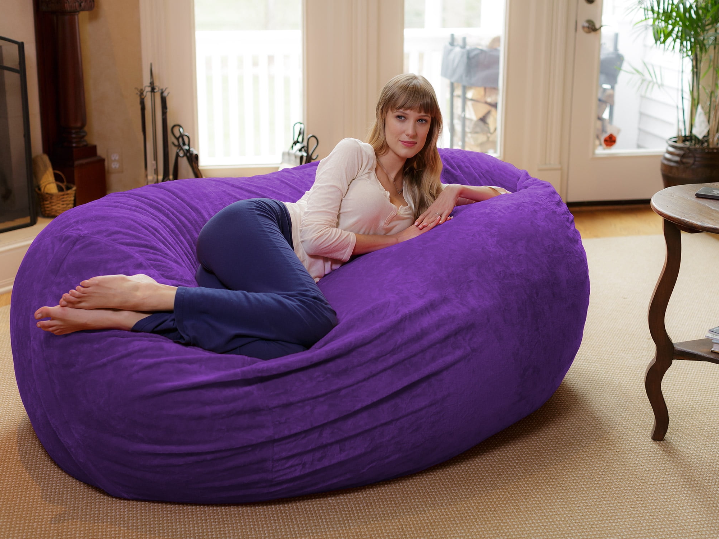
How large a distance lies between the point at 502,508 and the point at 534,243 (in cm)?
72

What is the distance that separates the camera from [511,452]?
1.98 m

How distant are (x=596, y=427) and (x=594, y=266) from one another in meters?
1.61

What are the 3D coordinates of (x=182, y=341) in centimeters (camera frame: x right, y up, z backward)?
(-42, -17, -174)

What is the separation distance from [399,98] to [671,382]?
129cm

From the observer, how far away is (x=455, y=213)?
2426mm

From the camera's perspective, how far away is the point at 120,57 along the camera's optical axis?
4.01 m

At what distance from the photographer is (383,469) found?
5.75 ft

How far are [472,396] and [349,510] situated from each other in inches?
15.9

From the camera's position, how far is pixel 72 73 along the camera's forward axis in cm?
369

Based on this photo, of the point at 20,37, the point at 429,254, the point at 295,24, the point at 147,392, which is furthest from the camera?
the point at 295,24

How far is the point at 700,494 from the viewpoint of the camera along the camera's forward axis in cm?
180

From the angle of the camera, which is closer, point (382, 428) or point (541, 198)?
point (382, 428)

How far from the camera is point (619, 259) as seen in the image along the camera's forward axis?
3.67m

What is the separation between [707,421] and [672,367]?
15.2 inches

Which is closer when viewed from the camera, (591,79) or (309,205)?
(309,205)

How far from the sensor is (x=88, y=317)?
167 cm

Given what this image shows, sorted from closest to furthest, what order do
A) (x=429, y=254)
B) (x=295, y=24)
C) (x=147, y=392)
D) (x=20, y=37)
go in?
(x=147, y=392) → (x=429, y=254) → (x=20, y=37) → (x=295, y=24)

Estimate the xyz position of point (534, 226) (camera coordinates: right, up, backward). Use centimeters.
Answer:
(51, 13, -209)

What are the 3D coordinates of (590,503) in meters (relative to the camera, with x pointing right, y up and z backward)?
(0.56, -0.57, -1.76)

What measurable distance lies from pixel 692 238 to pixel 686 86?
1086mm

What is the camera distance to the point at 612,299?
3.12 m

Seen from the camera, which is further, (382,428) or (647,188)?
(647,188)
